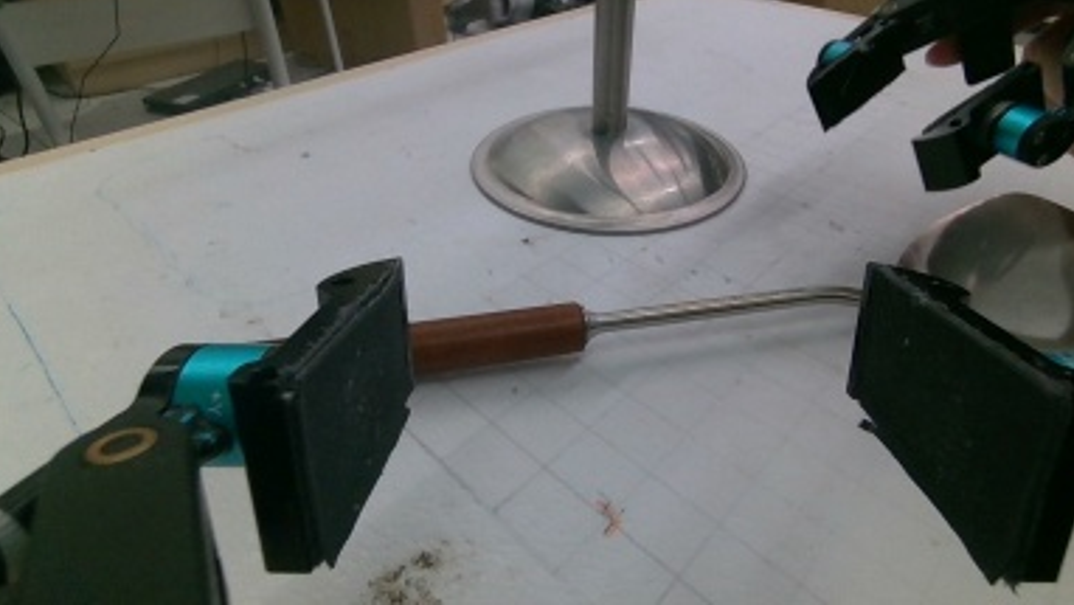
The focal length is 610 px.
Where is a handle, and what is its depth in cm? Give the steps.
Pixel: (459, 344)
Edges: (496, 314), (502, 362)
Size in the image = √((502 - 496)² + (362 - 314)²) = 48 px
Real size ≈ 1.6 cm
Distance = focal length · real size / size in the image = 610 · 1.6 / 48 = 20.3 cm
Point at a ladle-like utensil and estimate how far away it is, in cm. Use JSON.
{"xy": [1055, 277], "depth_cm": 23.1}
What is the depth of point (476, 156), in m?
0.348
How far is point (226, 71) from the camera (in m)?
2.250
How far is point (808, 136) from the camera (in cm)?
38.8
